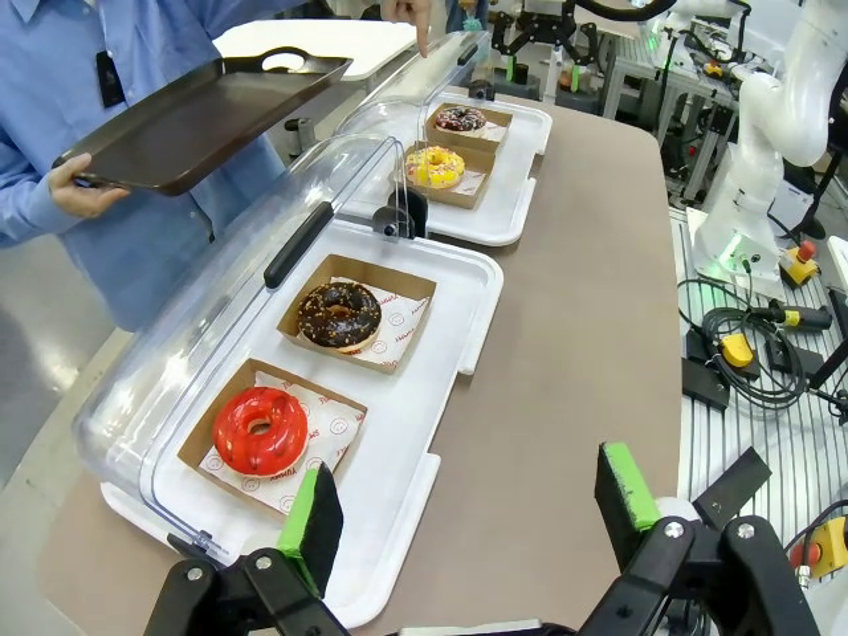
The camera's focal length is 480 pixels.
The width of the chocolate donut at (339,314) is 91 millimeters.
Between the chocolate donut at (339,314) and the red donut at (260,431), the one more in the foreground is the red donut.
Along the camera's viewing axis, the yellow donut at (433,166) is 725 millimeters out.
